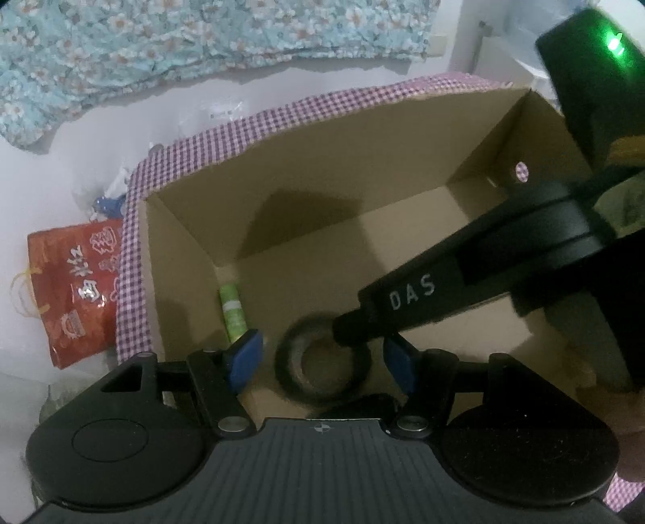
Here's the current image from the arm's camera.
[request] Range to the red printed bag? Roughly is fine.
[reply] I'd say 18 inches.
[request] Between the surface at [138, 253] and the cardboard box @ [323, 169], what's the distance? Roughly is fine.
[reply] Around 8 inches.
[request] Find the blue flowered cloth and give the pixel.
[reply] [161, 40]
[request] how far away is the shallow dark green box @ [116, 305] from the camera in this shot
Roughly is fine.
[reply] The camera can't see the shallow dark green box from here.
